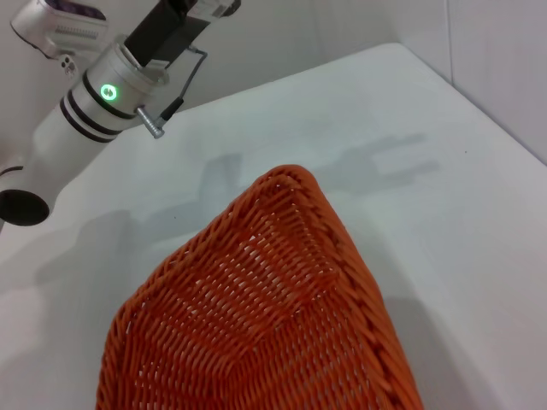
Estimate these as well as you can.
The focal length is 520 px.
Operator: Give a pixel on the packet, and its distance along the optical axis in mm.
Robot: not in this picture
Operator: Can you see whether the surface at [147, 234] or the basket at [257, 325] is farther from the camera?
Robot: the surface at [147, 234]
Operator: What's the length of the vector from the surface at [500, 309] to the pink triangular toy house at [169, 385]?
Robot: not found
